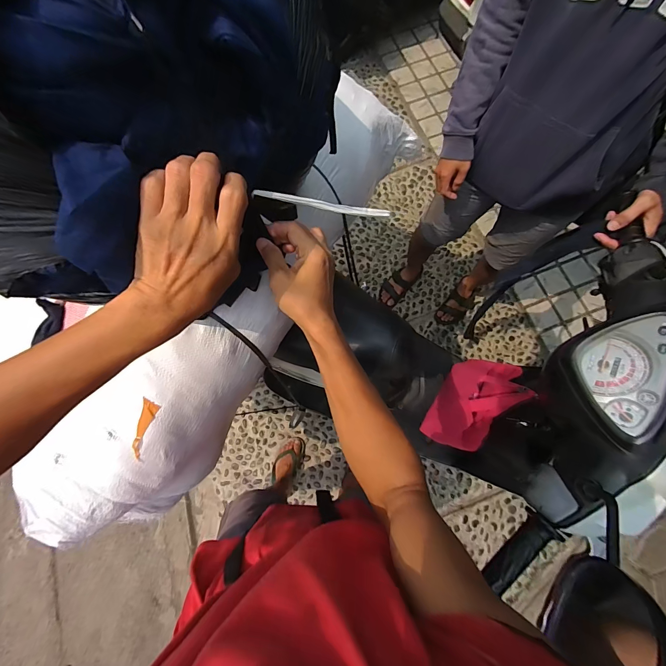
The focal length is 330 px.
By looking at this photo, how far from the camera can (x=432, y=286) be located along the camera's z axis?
161.2 centimetres

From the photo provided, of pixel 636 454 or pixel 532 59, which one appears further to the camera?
pixel 532 59

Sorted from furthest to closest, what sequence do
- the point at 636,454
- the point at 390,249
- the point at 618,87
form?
1. the point at 390,249
2. the point at 618,87
3. the point at 636,454

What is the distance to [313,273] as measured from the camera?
0.35 m

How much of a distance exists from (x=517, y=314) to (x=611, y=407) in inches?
49.92

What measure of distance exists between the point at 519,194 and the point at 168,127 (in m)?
0.77

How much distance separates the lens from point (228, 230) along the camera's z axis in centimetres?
25.8

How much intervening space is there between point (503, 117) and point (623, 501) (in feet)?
2.28

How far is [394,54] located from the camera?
2069 millimetres

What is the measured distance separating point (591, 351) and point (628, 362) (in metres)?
0.04

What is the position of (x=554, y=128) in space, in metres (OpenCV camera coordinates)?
(0.421, -0.389, 0.620)

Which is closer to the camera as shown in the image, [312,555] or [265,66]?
[265,66]

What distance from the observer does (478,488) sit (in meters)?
1.36

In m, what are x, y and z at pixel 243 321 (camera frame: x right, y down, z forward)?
(-0.145, -0.018, 0.532)

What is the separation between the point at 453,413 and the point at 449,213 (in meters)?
0.57

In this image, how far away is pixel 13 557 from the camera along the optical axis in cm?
163.1

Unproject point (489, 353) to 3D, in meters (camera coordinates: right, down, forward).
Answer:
(0.724, 0.094, 1.508)

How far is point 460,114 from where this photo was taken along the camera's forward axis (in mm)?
709

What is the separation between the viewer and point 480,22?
0.62 m

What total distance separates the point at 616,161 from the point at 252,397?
4.619 feet

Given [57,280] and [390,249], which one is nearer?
[57,280]

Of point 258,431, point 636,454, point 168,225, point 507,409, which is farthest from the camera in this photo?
point 258,431

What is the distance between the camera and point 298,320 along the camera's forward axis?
0.36 meters
